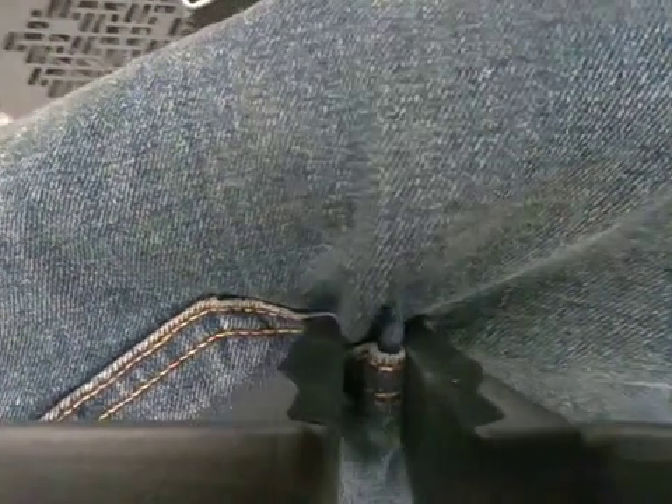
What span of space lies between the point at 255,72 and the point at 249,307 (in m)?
0.047

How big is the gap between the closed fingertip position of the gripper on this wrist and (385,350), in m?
0.016

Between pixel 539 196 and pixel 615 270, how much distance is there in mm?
27

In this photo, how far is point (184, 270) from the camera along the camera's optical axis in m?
0.092

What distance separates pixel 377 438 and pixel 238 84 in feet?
0.250

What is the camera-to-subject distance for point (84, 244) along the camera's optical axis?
0.088 m

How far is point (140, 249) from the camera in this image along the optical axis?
3.52 inches

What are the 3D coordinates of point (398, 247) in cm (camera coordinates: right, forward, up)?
(1.2, 8.7, 0.1)

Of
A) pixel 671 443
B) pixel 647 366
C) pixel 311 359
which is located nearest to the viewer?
pixel 671 443

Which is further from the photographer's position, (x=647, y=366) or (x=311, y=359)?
(x=647, y=366)

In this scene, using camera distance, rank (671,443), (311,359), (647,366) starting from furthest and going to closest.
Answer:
(647,366)
(311,359)
(671,443)

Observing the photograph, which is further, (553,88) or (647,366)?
(647,366)

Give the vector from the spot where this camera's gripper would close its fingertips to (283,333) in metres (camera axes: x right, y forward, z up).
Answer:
(-0.019, -0.014, 0.003)

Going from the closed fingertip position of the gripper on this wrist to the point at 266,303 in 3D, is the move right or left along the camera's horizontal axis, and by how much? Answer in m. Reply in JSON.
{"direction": "left", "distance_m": 0.023}

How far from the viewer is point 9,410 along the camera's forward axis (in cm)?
9.7

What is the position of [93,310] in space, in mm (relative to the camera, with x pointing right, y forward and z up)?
(-51, 94, -12)

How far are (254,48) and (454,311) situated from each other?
6.8cm

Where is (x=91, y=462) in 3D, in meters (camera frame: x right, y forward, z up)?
(-0.019, 0.034, -0.016)

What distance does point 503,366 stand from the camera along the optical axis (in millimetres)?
103

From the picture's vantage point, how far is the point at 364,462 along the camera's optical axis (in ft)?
0.318

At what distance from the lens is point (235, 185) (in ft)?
0.280

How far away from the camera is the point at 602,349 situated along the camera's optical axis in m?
0.101

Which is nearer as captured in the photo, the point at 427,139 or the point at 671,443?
the point at 671,443

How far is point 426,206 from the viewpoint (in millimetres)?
84

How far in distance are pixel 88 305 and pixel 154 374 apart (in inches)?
0.78

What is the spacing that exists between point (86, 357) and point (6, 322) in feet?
0.058
